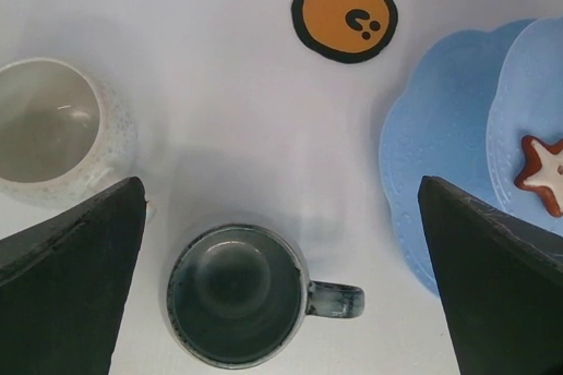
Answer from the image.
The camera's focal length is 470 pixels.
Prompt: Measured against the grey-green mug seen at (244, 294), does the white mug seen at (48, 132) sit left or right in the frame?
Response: Left

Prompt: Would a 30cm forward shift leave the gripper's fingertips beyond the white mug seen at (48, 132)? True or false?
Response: True

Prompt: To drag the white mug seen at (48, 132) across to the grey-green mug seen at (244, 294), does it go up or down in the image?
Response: Down

